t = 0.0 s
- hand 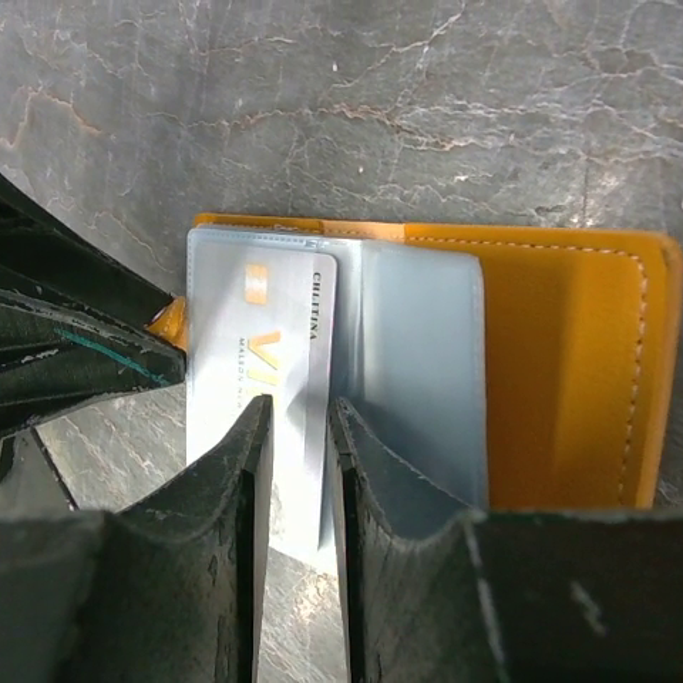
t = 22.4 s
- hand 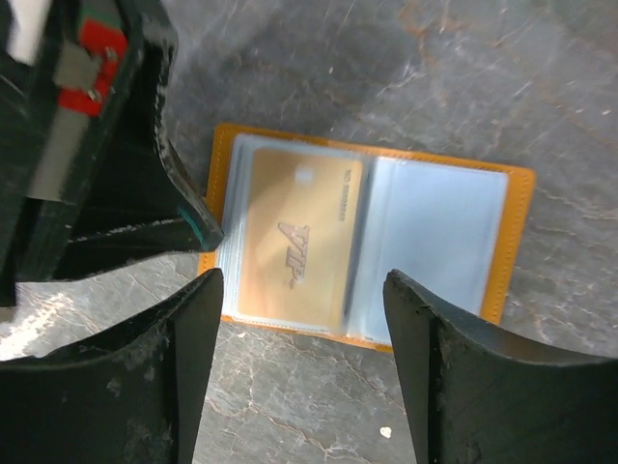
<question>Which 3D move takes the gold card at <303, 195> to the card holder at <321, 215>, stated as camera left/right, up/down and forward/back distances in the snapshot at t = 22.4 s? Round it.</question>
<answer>Right by 1 centimeter, down by 1 centimeter, forward by 0 centimeters</answer>
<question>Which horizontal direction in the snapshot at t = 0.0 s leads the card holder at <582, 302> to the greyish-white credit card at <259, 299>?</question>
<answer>Left</answer>
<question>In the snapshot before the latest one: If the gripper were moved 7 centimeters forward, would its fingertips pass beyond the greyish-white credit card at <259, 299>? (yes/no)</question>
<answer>Yes</answer>
